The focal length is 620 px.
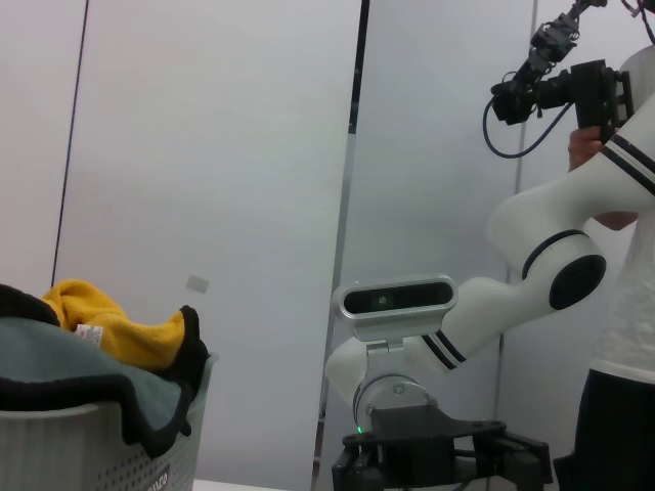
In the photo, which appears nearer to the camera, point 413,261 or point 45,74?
point 45,74

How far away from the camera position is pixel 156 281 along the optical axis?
2.912ft

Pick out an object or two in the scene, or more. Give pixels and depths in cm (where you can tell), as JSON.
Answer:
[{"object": "towel", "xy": [123, 333], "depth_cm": 53.5}, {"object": "person", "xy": [624, 307]}, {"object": "storage box", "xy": [92, 450], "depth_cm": 39.5}]

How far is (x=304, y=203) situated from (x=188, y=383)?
406mm

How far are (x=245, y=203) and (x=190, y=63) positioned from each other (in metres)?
0.206

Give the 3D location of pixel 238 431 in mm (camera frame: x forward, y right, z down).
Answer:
(910, -119, 266)

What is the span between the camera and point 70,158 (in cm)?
86.1

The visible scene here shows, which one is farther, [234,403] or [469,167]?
[469,167]

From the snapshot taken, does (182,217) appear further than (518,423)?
No

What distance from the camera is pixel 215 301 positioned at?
0.897m

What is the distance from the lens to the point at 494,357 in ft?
4.729

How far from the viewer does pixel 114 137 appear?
869 millimetres

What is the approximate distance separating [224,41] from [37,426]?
644mm

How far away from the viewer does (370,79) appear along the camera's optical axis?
147.8cm

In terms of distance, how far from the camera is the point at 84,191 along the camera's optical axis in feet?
2.855

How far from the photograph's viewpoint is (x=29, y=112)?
0.739 m

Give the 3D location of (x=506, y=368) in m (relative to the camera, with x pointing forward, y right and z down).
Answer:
(1.445, 0.427, 0.278)

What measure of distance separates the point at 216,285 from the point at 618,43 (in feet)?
3.594
